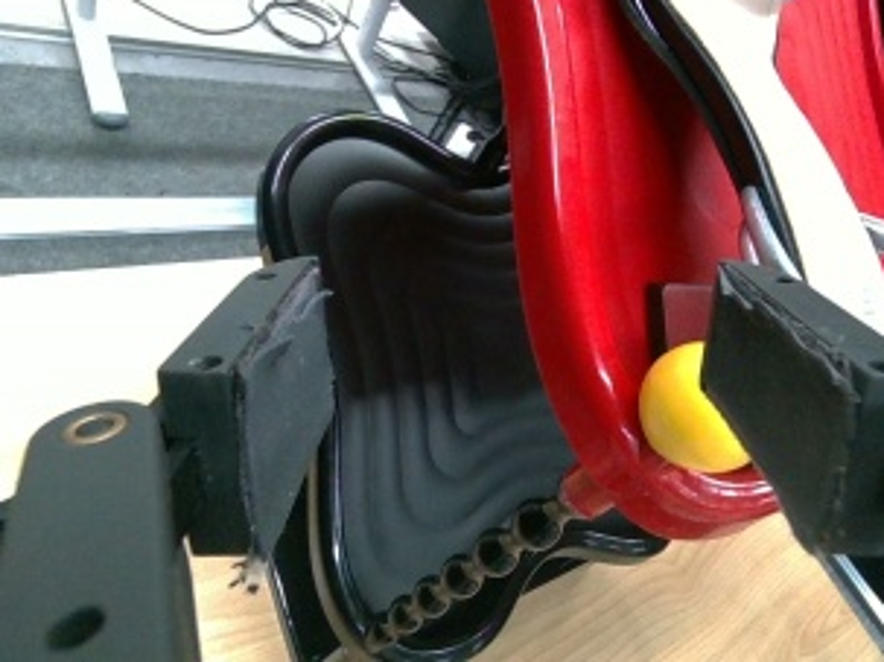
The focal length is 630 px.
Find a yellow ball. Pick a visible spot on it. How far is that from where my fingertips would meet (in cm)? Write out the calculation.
Where the fingertips would meet: pixel (536, 348), depth ≈ 11.2 cm
Yellow ball: pixel (689, 435), depth ≈ 14.7 cm
Ahead = object depth − fingertip depth = 14.7 − 11.2 = 3.5 cm
Right of the fingertips ≈ 3.9 cm
Down from the fingertips ≈ 2.2 cm
Straight-line distance = √(ahead² + right² + down²) = √(3.5² + 3.9² + 2.2²) = 5.7 cm
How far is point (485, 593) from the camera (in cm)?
35.0
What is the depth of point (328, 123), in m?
0.343
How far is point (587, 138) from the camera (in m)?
0.184
